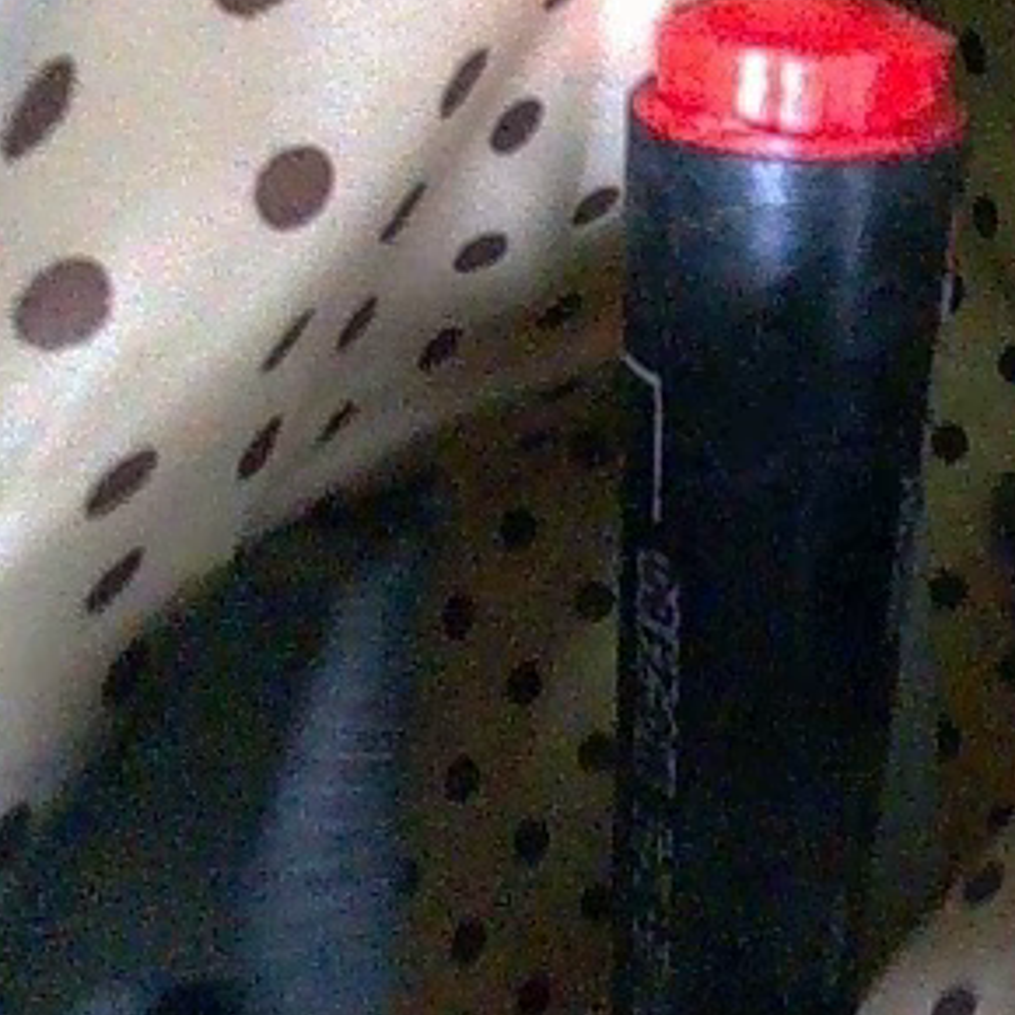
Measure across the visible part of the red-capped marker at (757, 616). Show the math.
Physical size ~ 2.2 cm
Opposite edges: (620, 613), (914, 620)
Size in the image = sqrt((914 - 620)**2 + (620 - 613)**2) = 294 px
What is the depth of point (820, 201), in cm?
8.3
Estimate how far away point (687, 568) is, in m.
0.095
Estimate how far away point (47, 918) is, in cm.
6.4
